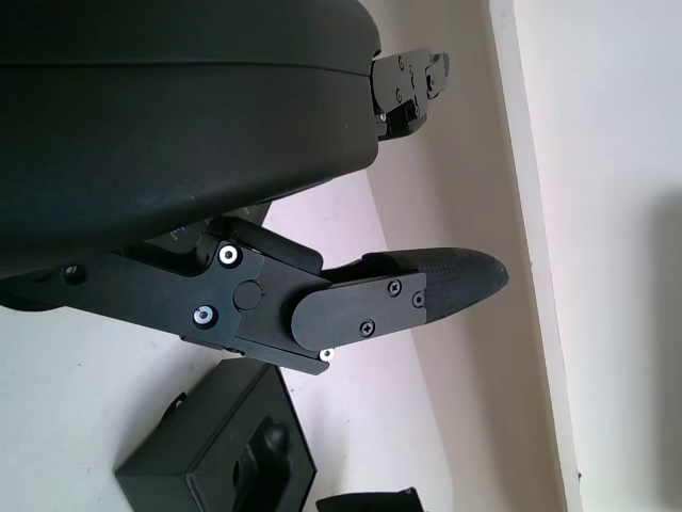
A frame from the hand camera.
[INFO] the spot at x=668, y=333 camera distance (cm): 50.3
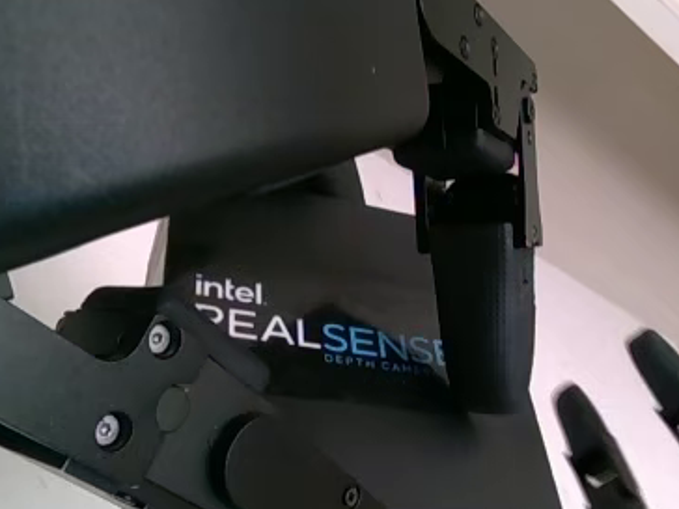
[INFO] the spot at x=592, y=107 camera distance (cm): 52.6
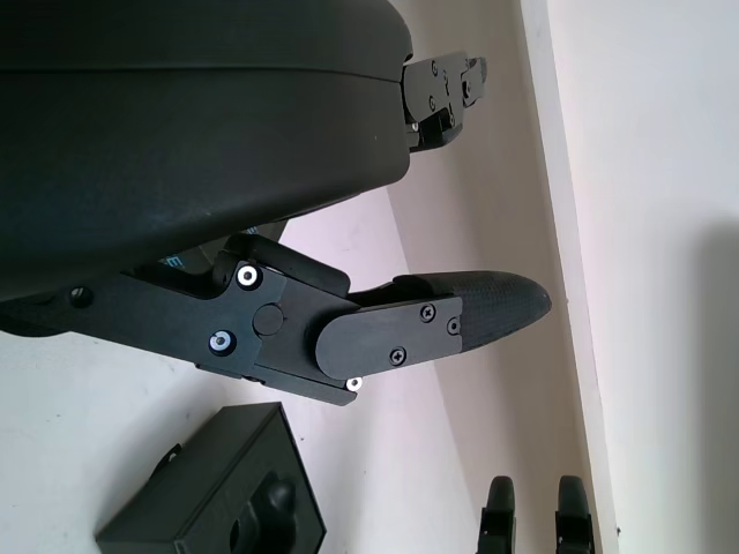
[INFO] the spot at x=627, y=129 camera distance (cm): 41.5
